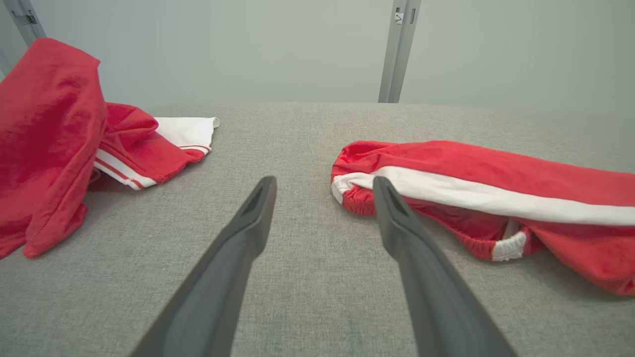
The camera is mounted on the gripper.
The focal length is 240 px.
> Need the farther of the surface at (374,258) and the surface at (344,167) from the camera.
The surface at (344,167)
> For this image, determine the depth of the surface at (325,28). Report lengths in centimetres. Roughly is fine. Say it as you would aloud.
Sixty-four centimetres
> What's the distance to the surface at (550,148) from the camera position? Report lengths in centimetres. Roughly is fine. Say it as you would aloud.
Thirty-one centimetres
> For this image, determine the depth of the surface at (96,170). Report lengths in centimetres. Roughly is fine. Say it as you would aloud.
Twenty-three centimetres
